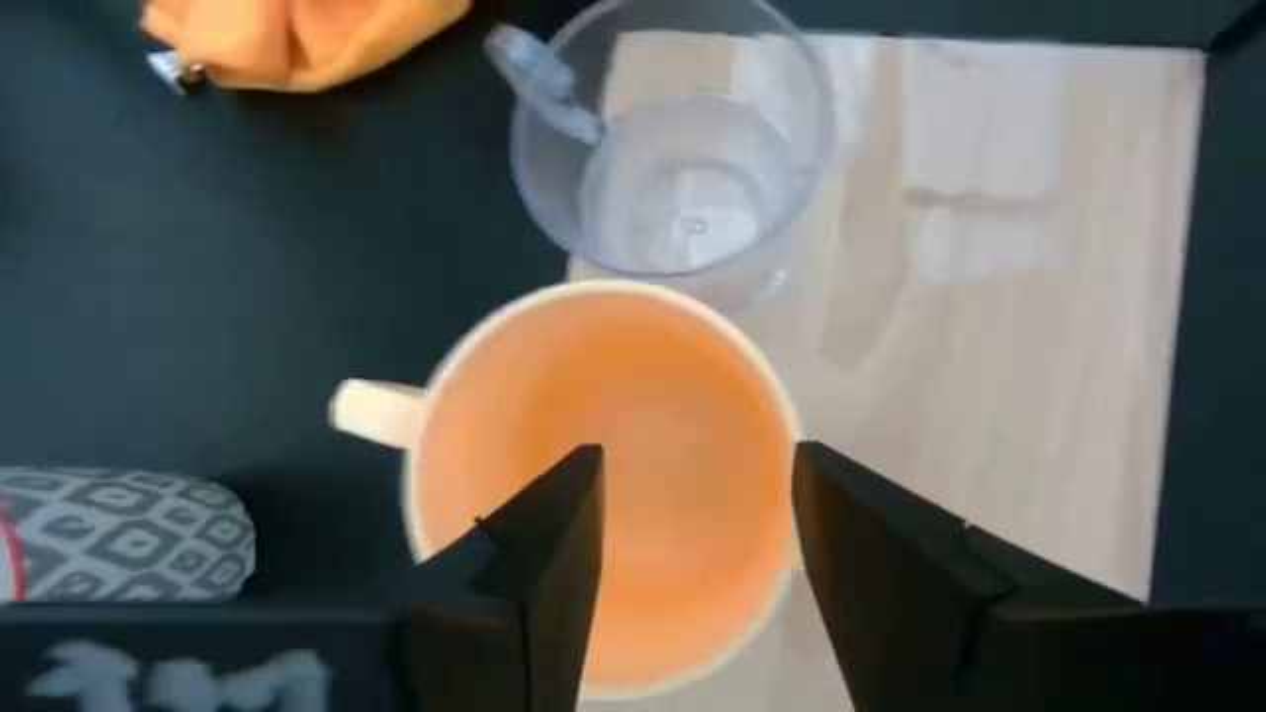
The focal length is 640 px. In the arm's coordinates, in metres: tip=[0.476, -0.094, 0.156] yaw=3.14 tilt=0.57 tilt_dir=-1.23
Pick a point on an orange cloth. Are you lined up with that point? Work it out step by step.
Orange cloth: at (283, 46)
Spot straight below the gripper: (738, 471)
Offset right in the picture ≈ -0.208 m
Offset up in the picture ≈ 0.200 m
Picture right, in the arm's axes = (cos(yaw), sin(yaw)) = (cos(3.14), sin(3.14)) = (-1.000, 0.002)
Picture up, in the arm's axes = (-sin(yaw), cos(yaw)) = (-0.002, -1.000)
Move = offset right × picture right + offset up × picture up = -0.208 × (-1.000, 0.002) + 0.200 × (-0.002, -1.000) = (0.208, -0.200) m
Goal = tip + move = (0.476, -0.094) + (0.208, -0.200) = (0.684, -0.294) m
Length of the move = √(0.208² + (-0.200)²) = 0.289 m
Lined up (within 0.02 m)? 0.289 ≥ 0.02, so no
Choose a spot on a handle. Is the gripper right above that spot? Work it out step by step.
Handle: at (380, 408)
Spot straight below the gripper: (738, 471)
Offset right in the picture ≈ -0.082 m
Offset up in the picture ≈ 0.015 m
Picture right, in the arm's axes = (cos(yaw), sin(yaw)) = (cos(3.14), sin(3.14)) = (-1.000, 0.002)
Picture up, in the arm's axes = (-sin(yaw), cos(yaw)) = (-0.002, -1.000)
Move = offset right × picture right + offset up × picture up = -0.082 × (-1.000, 0.002) + 0.015 × (-0.002, -1.000) = (0.082, -0.015) m
Goal = tip + move = (0.476, -0.094) + (0.082, -0.015) = (0.558, -0.109) m
Length of the move = √(0.082² + (-0.015)²) = 0.083 m
Lined up (within 0.02 m)? 0.083 ≥ 0.02, so no
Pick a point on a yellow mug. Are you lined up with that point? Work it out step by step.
Yellow mug: at (604, 362)
Spot straight below the gripper: (738, 471)
Offset right in the picture ≈ -0.027 m
Offset up in the picture ≈ 0.027 m
Picture right, in the arm's axes = (cos(yaw), sin(yaw)) = (cos(3.14), sin(3.14)) = (-1.000, 0.002)
Picture up, in the arm's axes = (-sin(yaw), cos(yaw)) = (-0.002, -1.000)
Move = offset right × picture right + offset up × picture up = -0.027 × (-1.000, 0.002) + 0.027 × (-0.002, -1.000) = (0.027, -0.027) m
Goal = tip + move = (0.476, -0.094) + (0.027, -0.027) = (0.503, -0.121) m
Length of the move = √(0.027² + (-0.027)²) = 0.038 m
Lined up (within 0.02 m)? 0.038 ≥ 0.02, so no
